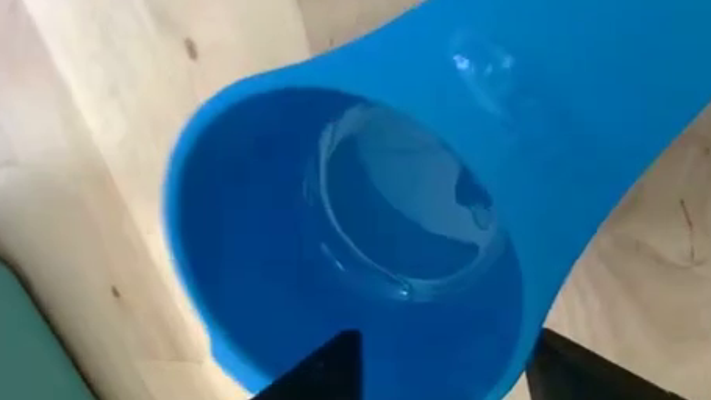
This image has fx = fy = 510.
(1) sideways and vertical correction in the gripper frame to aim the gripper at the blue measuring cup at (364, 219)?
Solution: Move 2.0 cm to the left and 2.1 cm up.
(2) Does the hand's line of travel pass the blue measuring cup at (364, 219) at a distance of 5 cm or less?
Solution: Yes.
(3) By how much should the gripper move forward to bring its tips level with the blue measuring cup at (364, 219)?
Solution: About 3.7 cm, forward only.
